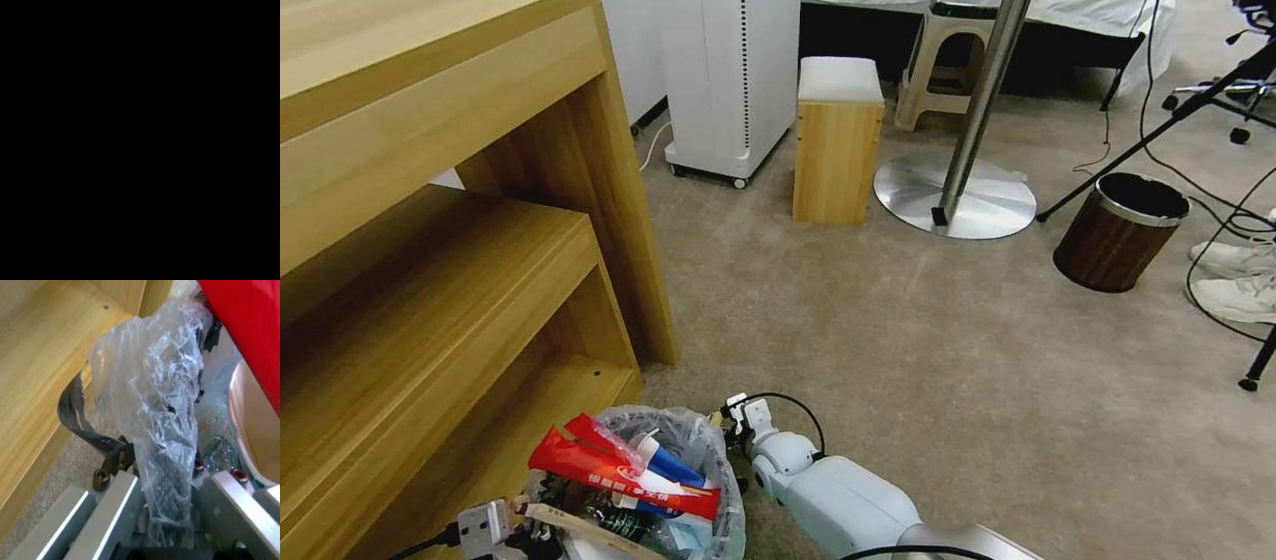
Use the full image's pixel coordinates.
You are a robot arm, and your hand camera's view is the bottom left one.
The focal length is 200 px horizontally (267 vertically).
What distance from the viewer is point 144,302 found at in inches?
19.39

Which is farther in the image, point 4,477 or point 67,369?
point 67,369

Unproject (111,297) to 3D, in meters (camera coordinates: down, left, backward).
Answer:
(-0.231, 0.071, -0.494)

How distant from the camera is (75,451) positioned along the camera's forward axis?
40.4 centimetres

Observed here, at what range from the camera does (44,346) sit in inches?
15.24

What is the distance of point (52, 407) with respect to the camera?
34.4 centimetres

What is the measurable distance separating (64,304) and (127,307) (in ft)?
0.49

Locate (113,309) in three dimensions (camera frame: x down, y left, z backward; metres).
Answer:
(-0.203, 0.064, -0.481)

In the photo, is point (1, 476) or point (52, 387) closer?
point (1, 476)

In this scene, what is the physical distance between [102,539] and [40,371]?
0.35 m

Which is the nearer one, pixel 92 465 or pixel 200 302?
pixel 200 302

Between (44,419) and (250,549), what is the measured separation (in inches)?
13.05

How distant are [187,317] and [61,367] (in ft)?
1.06

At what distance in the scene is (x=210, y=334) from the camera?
12.9 centimetres

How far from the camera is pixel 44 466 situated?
1.160ft

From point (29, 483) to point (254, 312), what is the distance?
1.139 ft

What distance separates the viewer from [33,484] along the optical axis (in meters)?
0.34

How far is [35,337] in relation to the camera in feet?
1.28

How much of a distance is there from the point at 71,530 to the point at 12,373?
35.1 cm

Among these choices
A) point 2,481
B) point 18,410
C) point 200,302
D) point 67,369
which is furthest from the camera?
point 67,369

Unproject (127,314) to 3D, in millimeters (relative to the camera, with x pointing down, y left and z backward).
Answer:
(-197, 31, -488)

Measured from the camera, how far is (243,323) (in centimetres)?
11.3

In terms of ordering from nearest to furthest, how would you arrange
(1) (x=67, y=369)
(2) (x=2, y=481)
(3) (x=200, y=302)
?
(3) (x=200, y=302) < (2) (x=2, y=481) < (1) (x=67, y=369)
